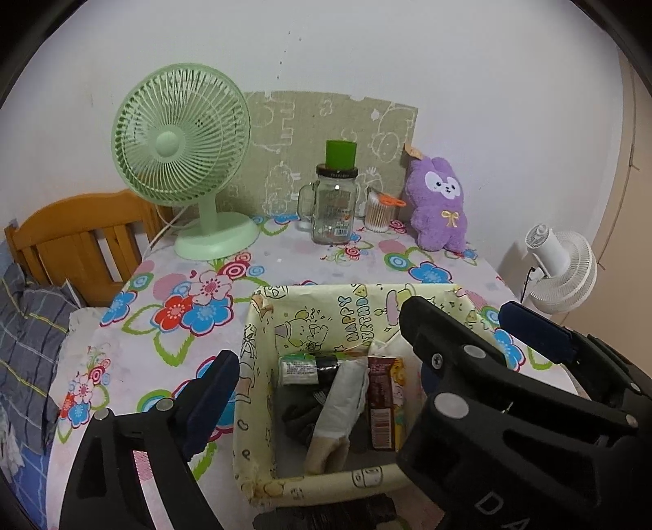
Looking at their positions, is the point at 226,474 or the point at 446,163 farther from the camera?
the point at 446,163

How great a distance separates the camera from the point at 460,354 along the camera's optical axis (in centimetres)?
6.4

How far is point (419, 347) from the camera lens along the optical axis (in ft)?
0.277

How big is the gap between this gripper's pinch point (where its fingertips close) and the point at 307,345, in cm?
11.1

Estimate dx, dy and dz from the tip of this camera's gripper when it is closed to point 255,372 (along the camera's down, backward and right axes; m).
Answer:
(0.022, -0.021, -0.047)

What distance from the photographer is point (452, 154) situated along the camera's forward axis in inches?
19.54

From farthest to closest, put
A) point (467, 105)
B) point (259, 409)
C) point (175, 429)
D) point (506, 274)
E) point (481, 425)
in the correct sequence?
point (506, 274) > point (467, 105) > point (259, 409) > point (175, 429) > point (481, 425)

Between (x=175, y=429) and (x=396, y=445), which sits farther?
(x=396, y=445)

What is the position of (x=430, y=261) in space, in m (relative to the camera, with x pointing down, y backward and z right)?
(-0.044, -0.445, 0.191)

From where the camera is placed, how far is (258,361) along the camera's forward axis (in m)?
0.160

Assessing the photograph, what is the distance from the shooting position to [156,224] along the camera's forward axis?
18.73 inches

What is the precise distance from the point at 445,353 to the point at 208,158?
13.27 inches

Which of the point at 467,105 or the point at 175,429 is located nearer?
the point at 175,429

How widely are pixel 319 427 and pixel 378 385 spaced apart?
0.050 meters

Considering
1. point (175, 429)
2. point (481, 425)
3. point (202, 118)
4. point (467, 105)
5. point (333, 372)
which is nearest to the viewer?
point (481, 425)

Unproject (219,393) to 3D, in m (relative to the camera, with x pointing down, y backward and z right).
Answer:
(0.044, -0.088, -0.044)

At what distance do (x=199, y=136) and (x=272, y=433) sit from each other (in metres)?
0.333

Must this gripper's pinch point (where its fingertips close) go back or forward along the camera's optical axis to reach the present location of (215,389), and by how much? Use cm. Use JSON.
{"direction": "back", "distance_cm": 4.6}

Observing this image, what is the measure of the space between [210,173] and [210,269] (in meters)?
0.155

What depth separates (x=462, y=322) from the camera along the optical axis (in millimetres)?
207

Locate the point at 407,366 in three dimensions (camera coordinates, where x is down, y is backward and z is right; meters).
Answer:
(0.061, -0.173, 0.059)

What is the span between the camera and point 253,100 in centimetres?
39.0

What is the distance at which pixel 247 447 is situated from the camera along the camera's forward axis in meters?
0.105

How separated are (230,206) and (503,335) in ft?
1.954

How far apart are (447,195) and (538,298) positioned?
46.9 cm

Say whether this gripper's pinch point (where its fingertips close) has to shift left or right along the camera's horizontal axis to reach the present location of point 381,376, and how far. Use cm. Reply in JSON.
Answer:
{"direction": "right", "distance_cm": 3.7}

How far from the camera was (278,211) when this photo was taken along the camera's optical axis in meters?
0.554
